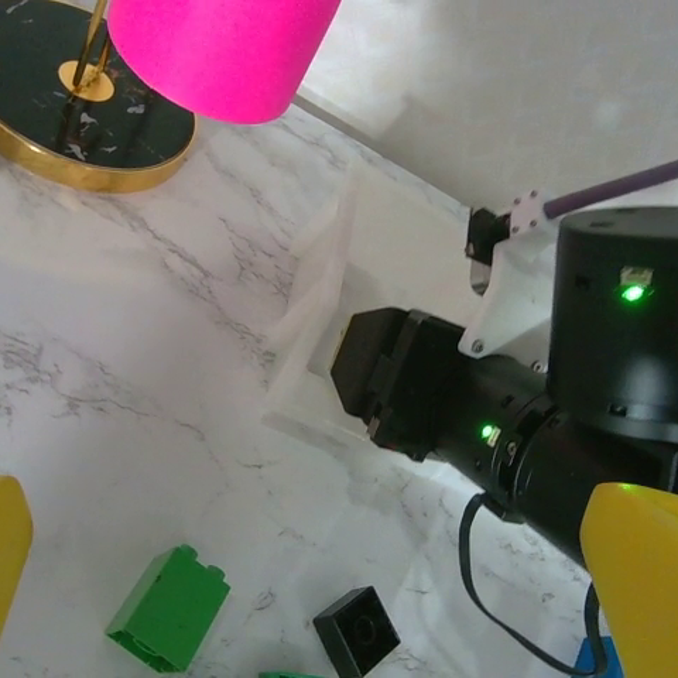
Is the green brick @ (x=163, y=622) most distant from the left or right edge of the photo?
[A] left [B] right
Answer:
B
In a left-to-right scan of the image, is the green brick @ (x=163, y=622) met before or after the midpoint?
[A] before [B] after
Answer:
A
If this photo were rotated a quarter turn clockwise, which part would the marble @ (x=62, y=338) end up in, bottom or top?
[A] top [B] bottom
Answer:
A
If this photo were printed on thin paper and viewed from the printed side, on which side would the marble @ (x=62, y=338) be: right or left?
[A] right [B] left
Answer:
B
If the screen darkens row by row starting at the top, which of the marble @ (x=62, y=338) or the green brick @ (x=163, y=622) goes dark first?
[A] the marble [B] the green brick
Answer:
A
